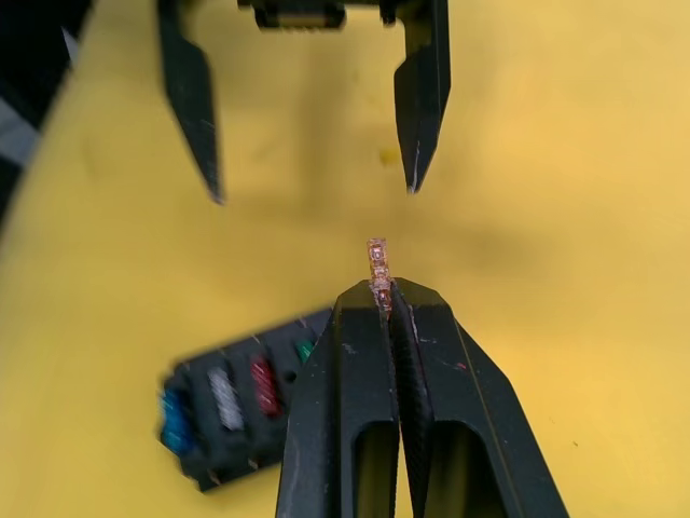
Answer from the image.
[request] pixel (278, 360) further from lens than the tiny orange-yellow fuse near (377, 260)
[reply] yes
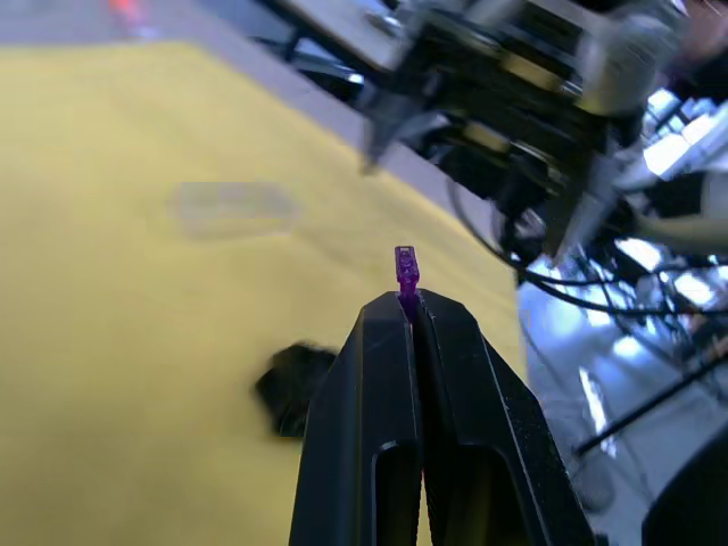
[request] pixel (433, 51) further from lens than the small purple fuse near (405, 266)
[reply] yes
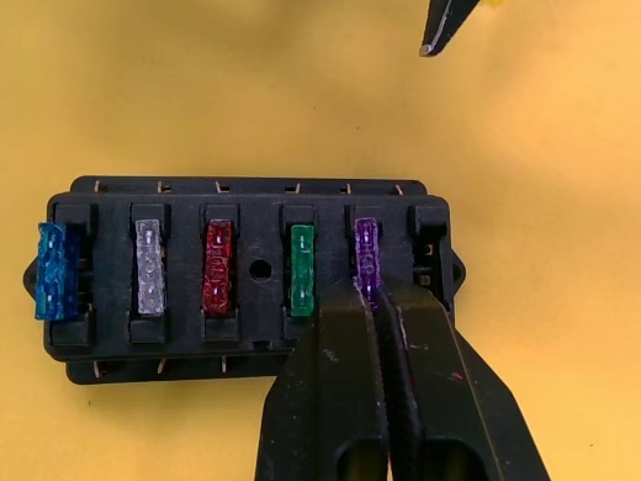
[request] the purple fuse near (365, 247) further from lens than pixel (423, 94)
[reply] no
